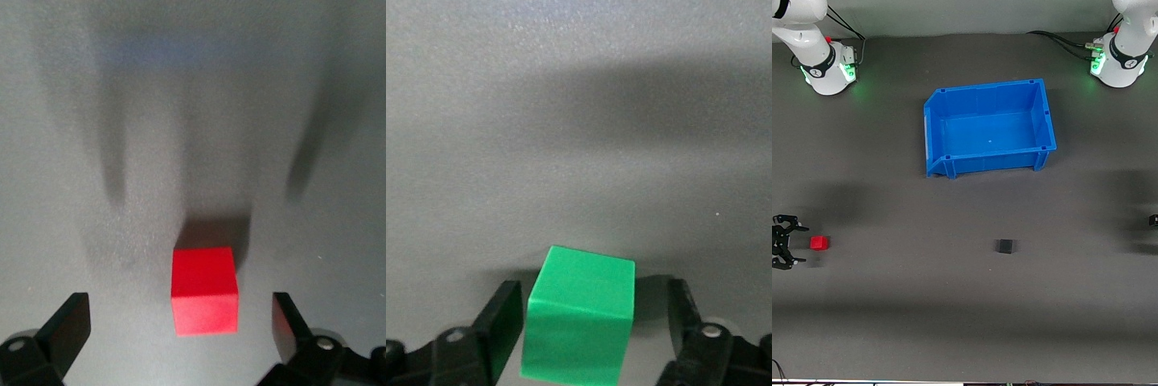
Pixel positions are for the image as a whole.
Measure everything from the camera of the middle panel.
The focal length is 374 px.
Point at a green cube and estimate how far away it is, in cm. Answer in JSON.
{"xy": [579, 331], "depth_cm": 12.0}
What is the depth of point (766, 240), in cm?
14.2
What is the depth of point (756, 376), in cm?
10.1
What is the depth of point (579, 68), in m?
0.126
